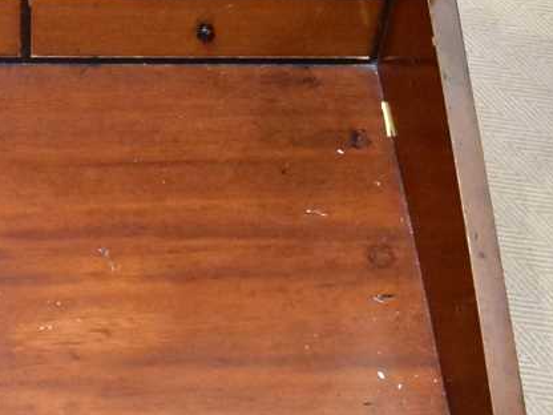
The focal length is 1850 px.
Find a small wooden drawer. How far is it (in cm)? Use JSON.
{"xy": [204, 28], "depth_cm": 143.3}
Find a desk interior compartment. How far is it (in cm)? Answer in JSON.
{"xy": [24, 238], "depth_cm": 133.8}
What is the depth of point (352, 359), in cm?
127.3
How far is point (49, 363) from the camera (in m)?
1.27
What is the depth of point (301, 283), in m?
1.31
